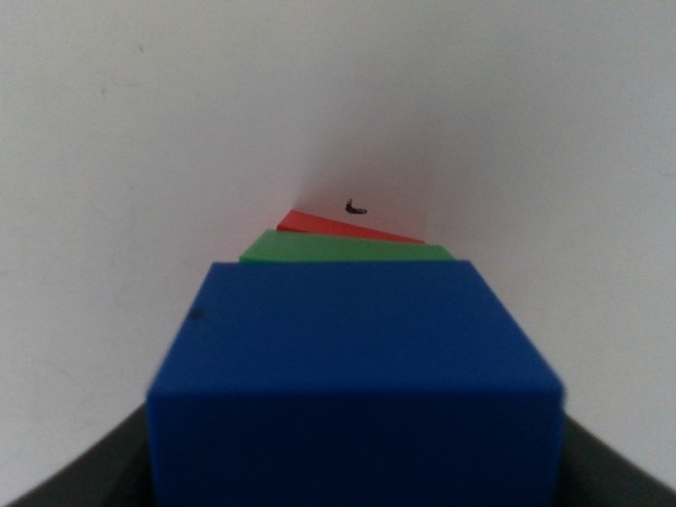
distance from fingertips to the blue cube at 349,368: 4 cm
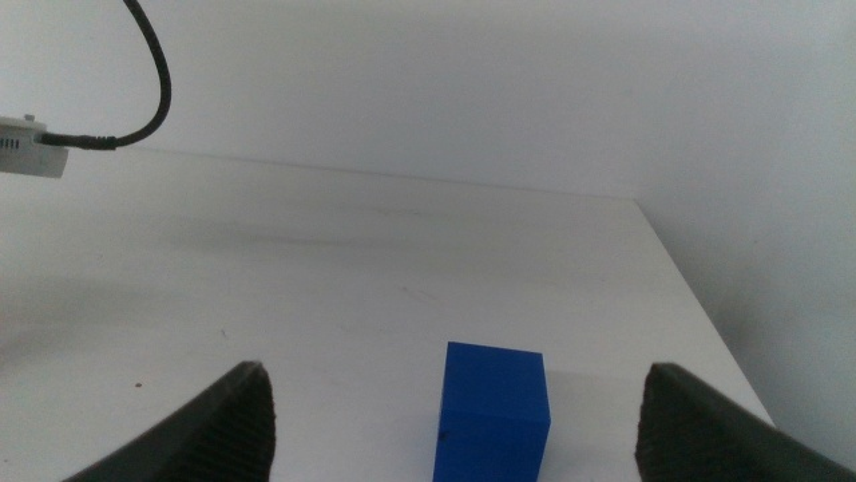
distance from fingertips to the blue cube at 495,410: 15 cm
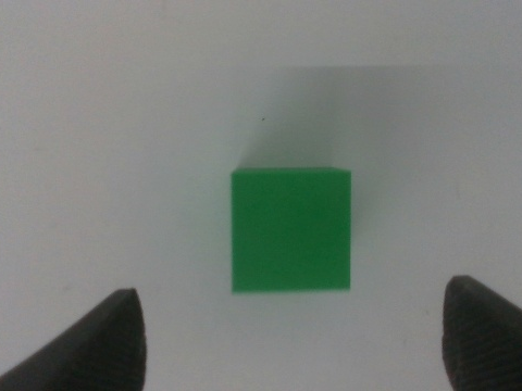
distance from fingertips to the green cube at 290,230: 7 cm
